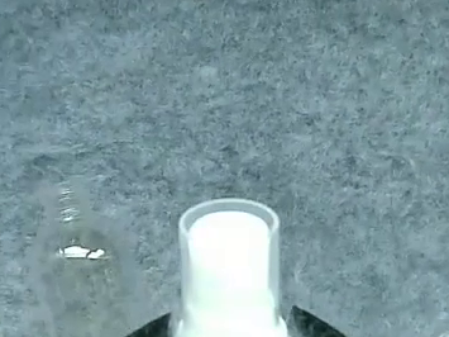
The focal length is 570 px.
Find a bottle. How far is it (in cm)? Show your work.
Location: (80, 267)
Opposite edges: (32, 289), (132, 259)
Span in the image = √((132 − 32)² + (289 − 259)²) = 104 px
Real span ≈ 4.6 cm
Distance from the camera = focal length × real span / span in the image = 570 × 4.6 / 104 = 25.2 cm
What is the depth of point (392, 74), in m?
0.238
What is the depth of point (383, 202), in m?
0.249
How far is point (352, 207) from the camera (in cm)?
24.8
